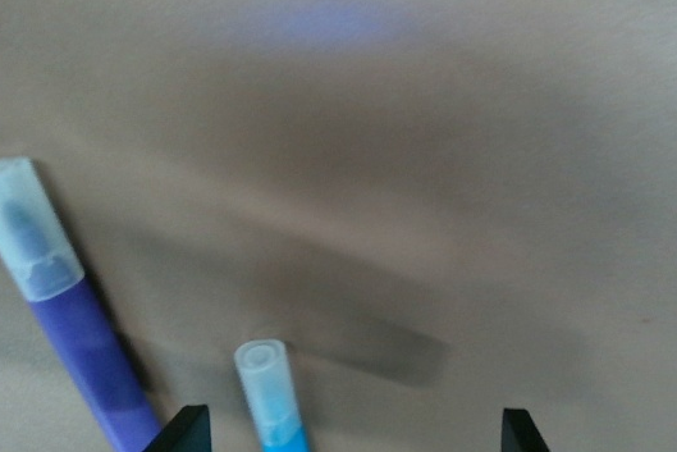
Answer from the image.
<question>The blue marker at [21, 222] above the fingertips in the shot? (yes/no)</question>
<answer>Yes.</answer>
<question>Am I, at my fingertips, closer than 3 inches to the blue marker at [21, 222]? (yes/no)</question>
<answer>No.</answer>
